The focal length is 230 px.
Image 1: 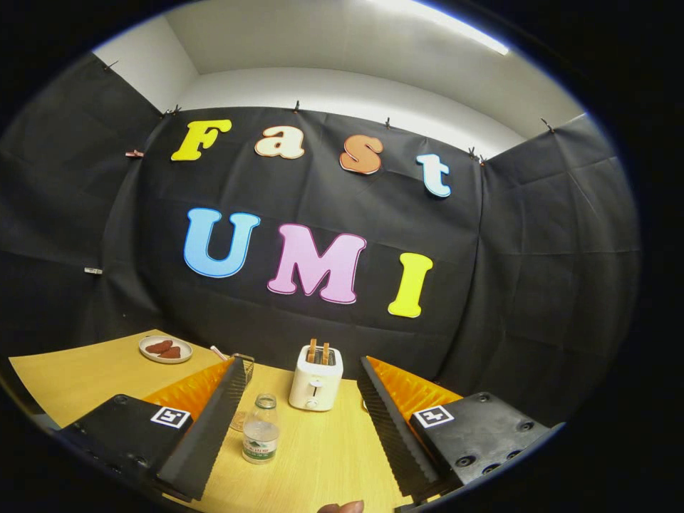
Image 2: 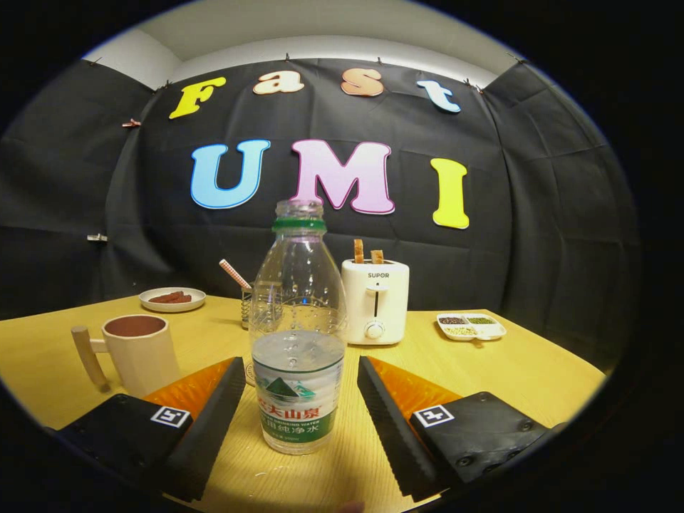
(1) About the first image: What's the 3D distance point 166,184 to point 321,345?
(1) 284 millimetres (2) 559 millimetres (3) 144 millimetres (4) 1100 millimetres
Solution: 4
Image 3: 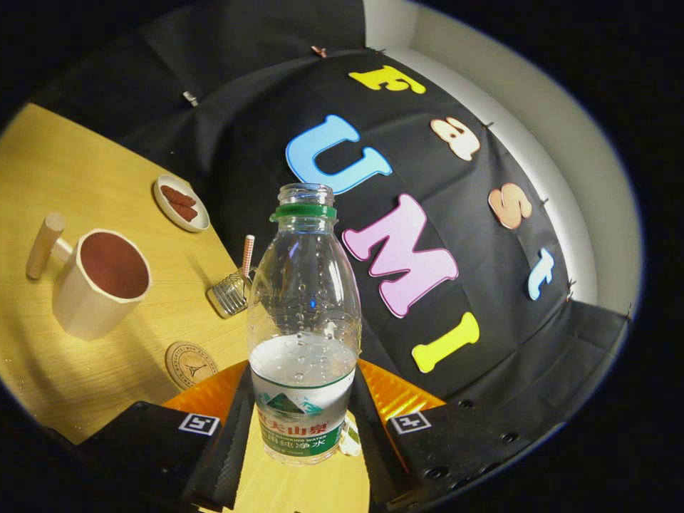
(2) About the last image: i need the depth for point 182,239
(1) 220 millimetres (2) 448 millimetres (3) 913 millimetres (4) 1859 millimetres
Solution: 2
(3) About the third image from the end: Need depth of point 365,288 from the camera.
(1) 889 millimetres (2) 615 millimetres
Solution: 1
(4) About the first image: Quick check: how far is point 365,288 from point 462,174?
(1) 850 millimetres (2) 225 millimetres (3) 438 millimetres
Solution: 1
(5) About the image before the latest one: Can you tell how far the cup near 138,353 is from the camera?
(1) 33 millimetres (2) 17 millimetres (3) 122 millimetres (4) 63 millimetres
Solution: 3
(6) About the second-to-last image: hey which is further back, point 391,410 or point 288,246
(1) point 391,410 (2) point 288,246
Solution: 2
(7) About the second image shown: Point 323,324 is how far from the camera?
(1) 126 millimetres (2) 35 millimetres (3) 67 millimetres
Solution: 1
